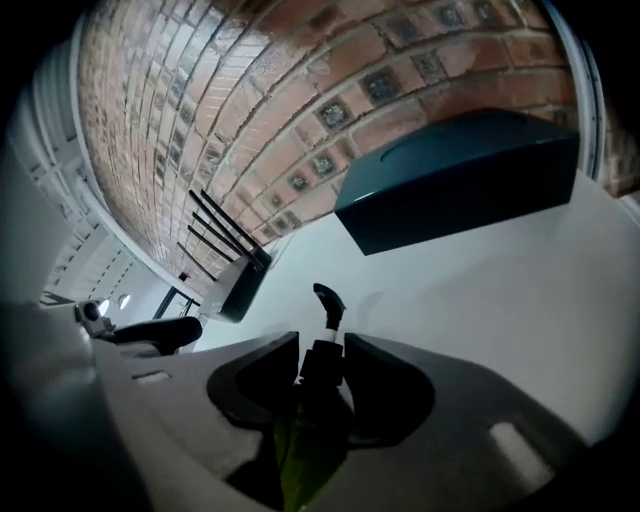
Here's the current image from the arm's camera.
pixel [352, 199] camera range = 13.0 cm
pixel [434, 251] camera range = 12.1 cm
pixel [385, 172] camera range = 12.8 cm
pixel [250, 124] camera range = 20.3 cm
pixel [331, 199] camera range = 28.9 cm
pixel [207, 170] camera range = 29.6 cm
